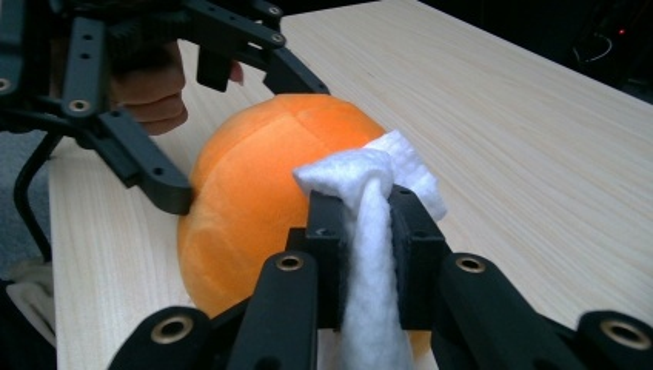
which farther the surface at (210, 153) vs the white wipe located at (370, 232): The surface at (210, 153)
depth diff the surface at (216, 117) - the surface at (336, 184): 9.9 inches
the surface at (388, 275) depth (from camera): 3.1 inches
